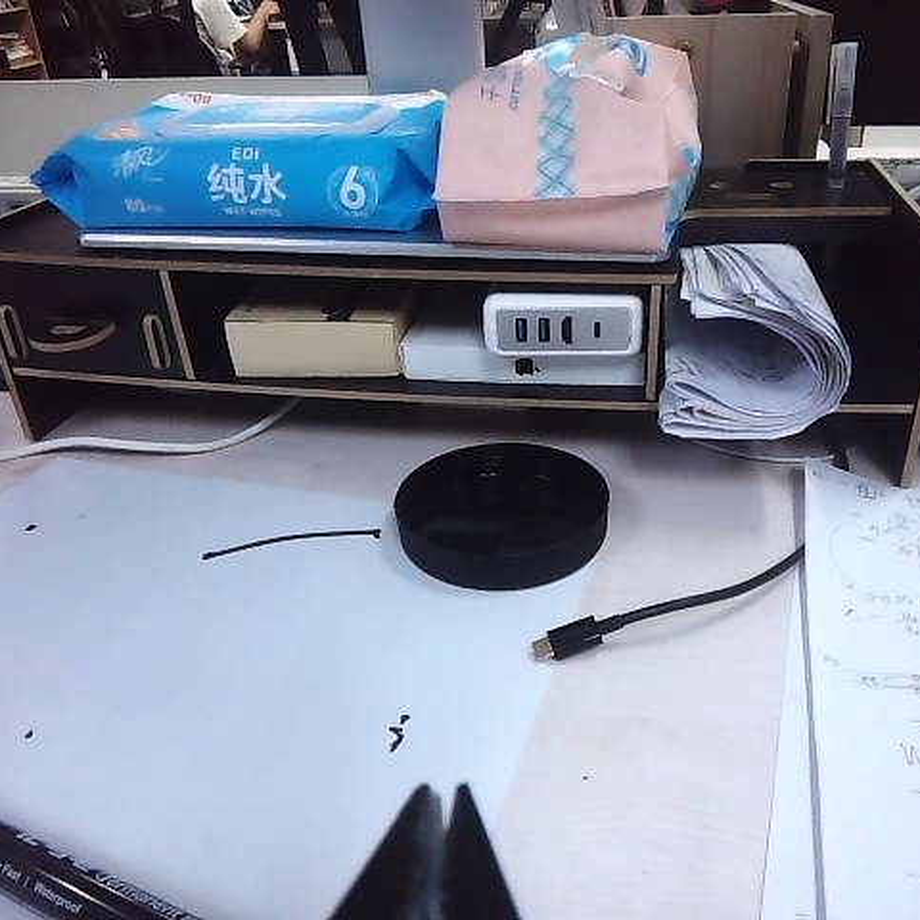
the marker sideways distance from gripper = left 13 cm
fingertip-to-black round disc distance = 30 cm
